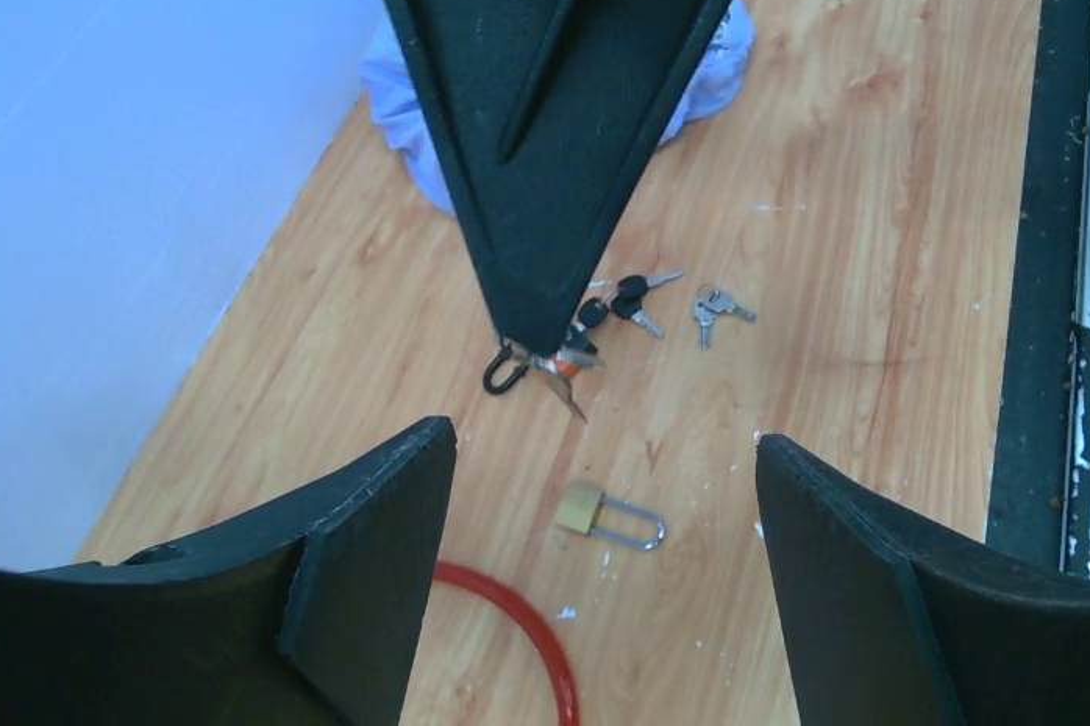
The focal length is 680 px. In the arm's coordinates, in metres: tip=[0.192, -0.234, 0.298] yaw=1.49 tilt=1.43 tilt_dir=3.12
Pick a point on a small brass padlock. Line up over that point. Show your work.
Small brass padlock: at (583, 500)
Spot straight below the gripper: (790, 644)
Gap right in the image ≈ -0.121 m
Gap up in the image ≈ 0.091 m
Image right, in the arm's axes = (cos(yaw), sin(yaw)) = (cos(1.49), sin(1.49)) = (0.081, 0.997)
Image up, in the arm's axes = (-sin(yaw), cos(yaw)) = (-0.997, 0.081)
Move = gap right × image right + gap up × image up = -0.121 × (0.081, 0.997) + 0.091 × (-0.997, 0.081) = (-0.101, -0.113) m
Target = tip + move = (0.192, -0.234) + (-0.101, -0.113) = (0.091, -0.347) m
Length of the move = √((-0.101)² + (-0.113)²) = 0.152 m
Lined up before the move (within 0.02 m)? 0.152 ≥ 0.02, so no
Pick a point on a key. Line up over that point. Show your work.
Key: at (625, 305)
Spot straight below the gripper: (790, 644)
Gap right in the image ≈ -0.094 m
Gap up in the image ≈ 0.244 m
Image right, in the arm's axes = (cos(yaw), sin(yaw)) = (cos(1.49), sin(1.49)) = (0.081, 0.997)
Image up, in the arm's axes = (-sin(yaw), cos(yaw)) = (-0.997, 0.081)
Move = gap right × image right + gap up × image up = -0.094 × (0.081, 0.997) + 0.244 × (-0.997, 0.081) = (-0.251, -0.074) m
Target = tip + move = (0.192, -0.234) + (-0.251, -0.074) = (-0.059, -0.308) m
Length of the move = √((-0.251)² + (-0.074)²) = 0.262 m
Lined up before the move (within 0.02 m)? 0.262 ≥ 0.02, so no
